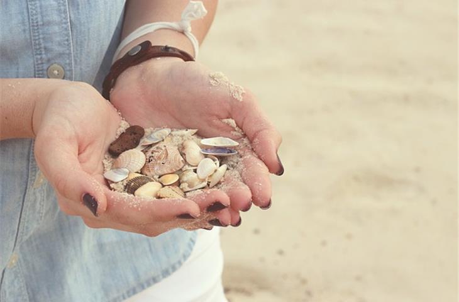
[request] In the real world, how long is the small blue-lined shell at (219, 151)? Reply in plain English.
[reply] My estimate is 2.4cm.
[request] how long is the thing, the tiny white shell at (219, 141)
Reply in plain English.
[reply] My estimate is 2.5cm.
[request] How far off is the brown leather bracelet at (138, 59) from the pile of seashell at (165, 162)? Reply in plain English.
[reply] They're about 7.4cm apart.
